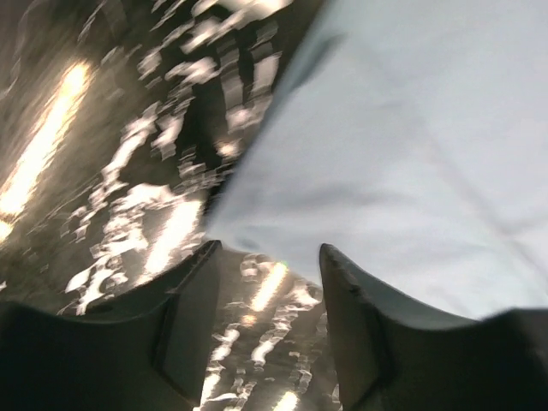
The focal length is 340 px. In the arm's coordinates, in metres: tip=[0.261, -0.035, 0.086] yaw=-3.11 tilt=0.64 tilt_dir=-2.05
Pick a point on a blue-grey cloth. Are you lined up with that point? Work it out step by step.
Blue-grey cloth: at (398, 153)
Going straight down, the gripper lands at: (232, 204)
Offset right in the image ≈ 0.124 m
Offset up in the image ≈ 0.028 m
Image right, in the arm's axes = (cos(yaw), sin(yaw)) = (cos(-3.11), sin(-3.11)) = (-1.000, -0.032)
Image up, in the arm's axes = (-sin(yaw), cos(yaw)) = (0.032, -1.000)
Move = offset right × image right + offset up × image up = 0.124 × (-1.000, -0.032) + 0.028 × (0.032, -1.000) = (-0.123, -0.032) m
New position = tip + move = (0.261, -0.035) + (-0.123, -0.032) = (0.138, -0.067) m
Length of the move = √((-0.123)² + (-0.032)²) = 0.127 m
Lined up (within 0.02 m)? 0.127 ≥ 0.02, so no
